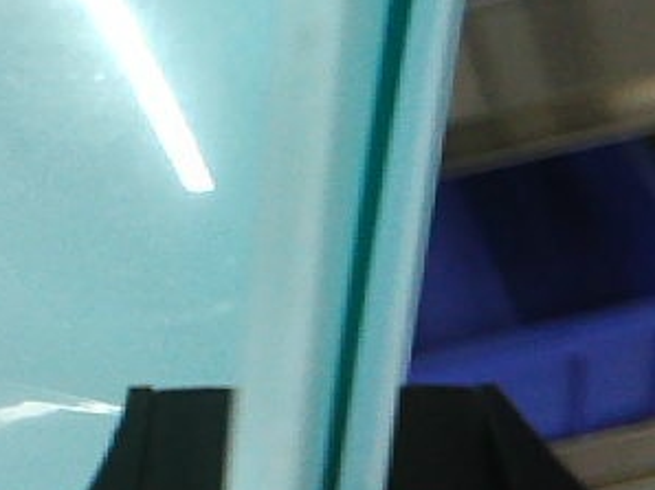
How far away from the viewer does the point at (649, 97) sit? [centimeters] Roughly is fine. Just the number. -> 54
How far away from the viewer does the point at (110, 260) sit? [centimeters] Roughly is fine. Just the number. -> 20
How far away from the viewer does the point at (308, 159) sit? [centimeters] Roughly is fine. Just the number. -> 8
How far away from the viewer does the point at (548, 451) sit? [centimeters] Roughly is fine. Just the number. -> 10
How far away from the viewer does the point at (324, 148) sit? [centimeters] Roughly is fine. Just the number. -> 8
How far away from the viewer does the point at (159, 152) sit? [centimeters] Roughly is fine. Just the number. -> 20
